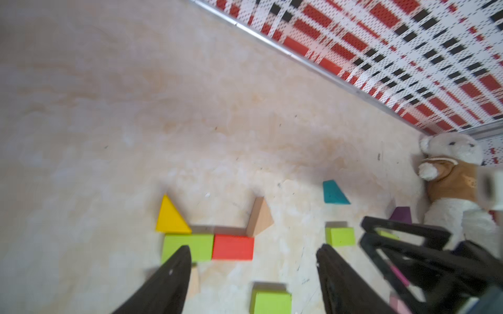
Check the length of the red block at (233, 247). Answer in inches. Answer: Around 2 in
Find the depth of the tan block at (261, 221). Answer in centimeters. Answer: Around 26 cm
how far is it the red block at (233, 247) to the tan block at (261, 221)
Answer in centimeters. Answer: Around 5 cm
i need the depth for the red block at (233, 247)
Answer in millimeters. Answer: Around 245 mm
